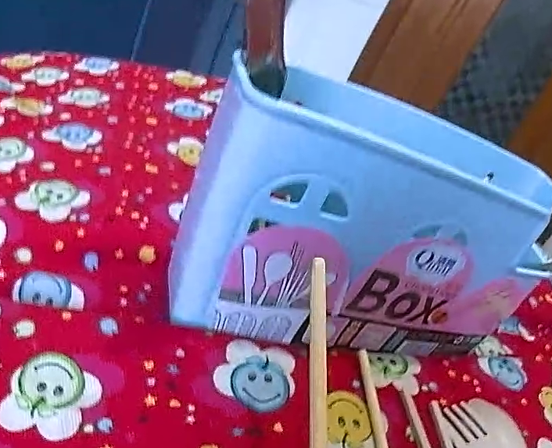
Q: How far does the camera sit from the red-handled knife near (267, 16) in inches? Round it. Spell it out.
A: five inches
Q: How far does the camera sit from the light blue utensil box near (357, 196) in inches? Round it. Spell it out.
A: seven inches
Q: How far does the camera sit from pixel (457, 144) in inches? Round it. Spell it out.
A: ten inches
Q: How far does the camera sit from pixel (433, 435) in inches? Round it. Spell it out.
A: eight inches
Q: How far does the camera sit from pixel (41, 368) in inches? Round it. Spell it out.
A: seven inches
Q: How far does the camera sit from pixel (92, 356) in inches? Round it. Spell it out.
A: seven inches
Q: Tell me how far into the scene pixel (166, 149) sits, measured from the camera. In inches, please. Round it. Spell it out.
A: thirteen inches
